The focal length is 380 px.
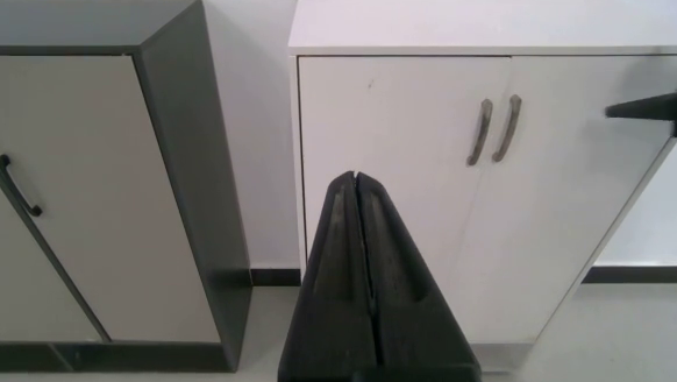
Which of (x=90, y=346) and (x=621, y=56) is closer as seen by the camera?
(x=621, y=56)

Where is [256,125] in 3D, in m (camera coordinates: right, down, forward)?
(-0.159, -0.127, 0.735)

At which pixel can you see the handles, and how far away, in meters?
[482, 129], 0.459 meters

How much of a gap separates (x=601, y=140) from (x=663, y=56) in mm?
103

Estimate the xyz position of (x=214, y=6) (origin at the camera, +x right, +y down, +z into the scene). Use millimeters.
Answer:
(-198, -295, 606)

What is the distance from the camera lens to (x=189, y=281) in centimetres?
63.4

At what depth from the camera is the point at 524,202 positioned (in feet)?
1.758

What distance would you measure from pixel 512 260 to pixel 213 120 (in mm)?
551

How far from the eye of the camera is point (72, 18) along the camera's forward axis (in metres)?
0.488

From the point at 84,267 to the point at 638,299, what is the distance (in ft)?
4.118

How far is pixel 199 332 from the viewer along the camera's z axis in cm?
72.7

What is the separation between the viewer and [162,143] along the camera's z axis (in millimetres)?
475

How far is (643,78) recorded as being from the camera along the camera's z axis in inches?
16.92

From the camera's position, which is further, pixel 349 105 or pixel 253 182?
pixel 253 182

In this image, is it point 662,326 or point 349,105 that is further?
point 662,326

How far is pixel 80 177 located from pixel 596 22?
690 mm

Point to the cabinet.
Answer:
[396,139]

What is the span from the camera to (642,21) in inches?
18.83

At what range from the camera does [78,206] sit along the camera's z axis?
529mm
